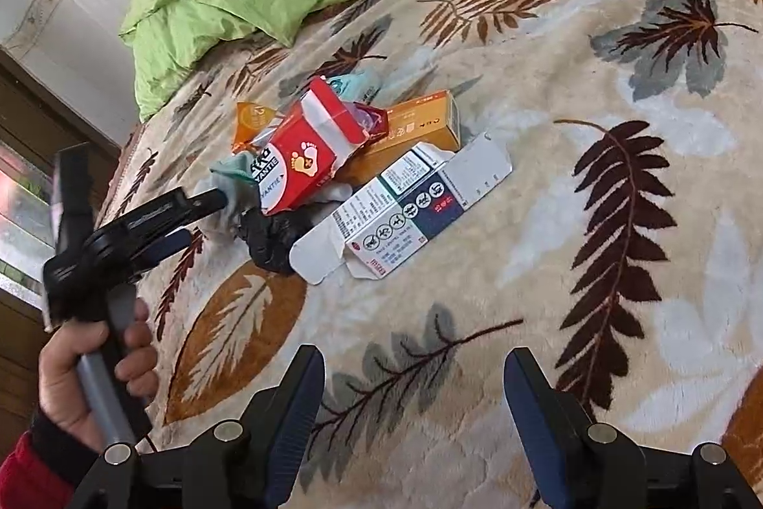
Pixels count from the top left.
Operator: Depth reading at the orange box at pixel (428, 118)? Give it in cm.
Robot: 26.7
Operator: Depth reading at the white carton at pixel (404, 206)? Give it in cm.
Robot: 23.0
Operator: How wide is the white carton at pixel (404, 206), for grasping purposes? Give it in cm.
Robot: 5.2
